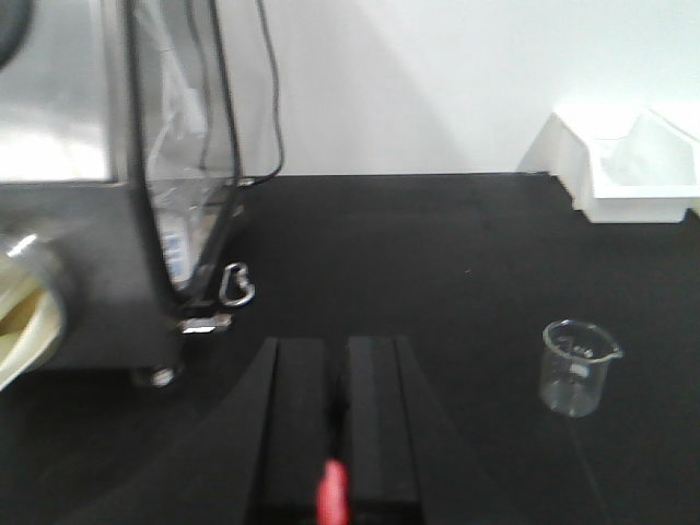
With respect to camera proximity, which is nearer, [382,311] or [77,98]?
[77,98]

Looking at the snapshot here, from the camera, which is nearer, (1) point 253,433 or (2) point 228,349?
(1) point 253,433

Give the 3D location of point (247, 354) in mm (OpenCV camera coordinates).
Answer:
(-97, 127, 584)

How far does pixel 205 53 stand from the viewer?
751 millimetres

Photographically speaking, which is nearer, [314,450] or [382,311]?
[314,450]

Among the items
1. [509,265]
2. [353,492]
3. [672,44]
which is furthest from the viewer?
[672,44]

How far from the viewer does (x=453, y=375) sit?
0.55 m

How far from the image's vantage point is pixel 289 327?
2.045 feet

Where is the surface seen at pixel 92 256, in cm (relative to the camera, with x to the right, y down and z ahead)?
(-20.9, 1.6, 46.3)

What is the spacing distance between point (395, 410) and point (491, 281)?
631 millimetres

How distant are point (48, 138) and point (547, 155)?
82.6 cm

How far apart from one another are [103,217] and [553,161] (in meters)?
0.78

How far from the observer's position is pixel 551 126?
0.94 metres

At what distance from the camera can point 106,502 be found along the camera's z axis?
2.65 inches

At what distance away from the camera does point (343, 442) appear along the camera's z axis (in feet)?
0.28

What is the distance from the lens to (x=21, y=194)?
0.42 m

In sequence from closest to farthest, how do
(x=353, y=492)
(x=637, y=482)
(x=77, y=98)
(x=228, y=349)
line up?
(x=353, y=492), (x=77, y=98), (x=637, y=482), (x=228, y=349)

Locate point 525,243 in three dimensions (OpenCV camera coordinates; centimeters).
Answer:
(26.8, 0.8, 77.1)

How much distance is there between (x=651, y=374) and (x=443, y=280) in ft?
0.82

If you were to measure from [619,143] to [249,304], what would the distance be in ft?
2.25

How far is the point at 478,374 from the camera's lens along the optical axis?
547 mm

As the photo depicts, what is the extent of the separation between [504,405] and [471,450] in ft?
0.21

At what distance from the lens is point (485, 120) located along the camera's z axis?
0.96m
